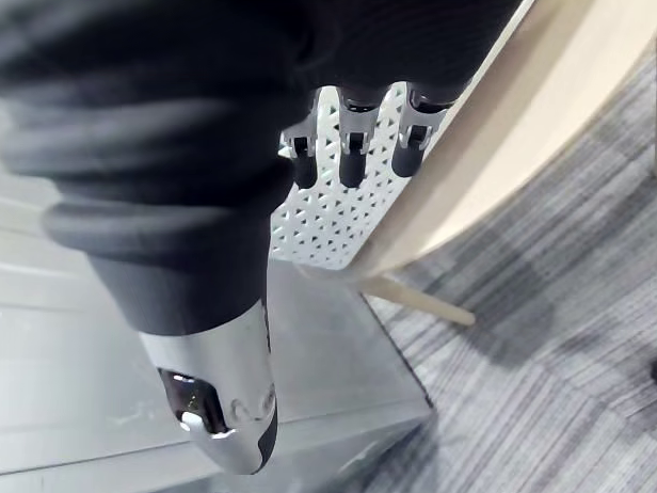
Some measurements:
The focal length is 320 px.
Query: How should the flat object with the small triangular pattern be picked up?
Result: Grip it gently by its edges so that it doesn't bend or slip.
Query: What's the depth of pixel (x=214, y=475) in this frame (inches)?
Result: ~12 inches.
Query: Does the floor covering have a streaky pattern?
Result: Yes, it does.
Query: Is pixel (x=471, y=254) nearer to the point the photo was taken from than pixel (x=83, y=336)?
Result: No.
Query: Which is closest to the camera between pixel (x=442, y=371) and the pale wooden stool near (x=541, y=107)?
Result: The pale wooden stool near (x=541, y=107).
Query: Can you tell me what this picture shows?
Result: A black and silver robotic hand is close to the camera beside a pale patterned flat object, with a light wooden piece of furniture, a smooth grey surface and a grey carpet around it.
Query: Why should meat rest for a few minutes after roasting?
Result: Resting helps the meat keep its juices when it's sliced.
